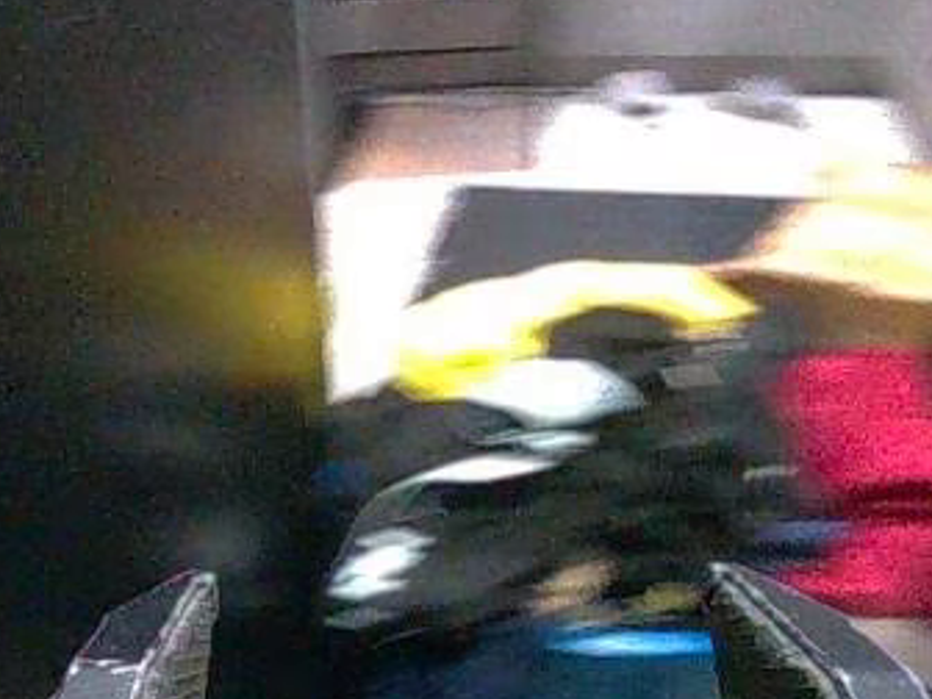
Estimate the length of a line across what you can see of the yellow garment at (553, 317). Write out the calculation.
Physical span ≈ 18.3 cm
Edges: (397, 358), (711, 277)
Span in pixels = √((711 - 397)² + (358 - 277)²) = 324 px
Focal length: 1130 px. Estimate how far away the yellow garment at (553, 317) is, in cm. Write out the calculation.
Distance = focal length × physical span / span in pixels = 1130 × 18.3 / 324 = 63.8 cm
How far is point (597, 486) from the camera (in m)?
0.48
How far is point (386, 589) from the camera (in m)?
0.47
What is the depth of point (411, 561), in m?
0.47
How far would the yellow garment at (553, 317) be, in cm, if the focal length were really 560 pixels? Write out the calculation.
Distance = focal length × physical span / span in pixels = 560 × 18.3 / 324 = 31.6 cm
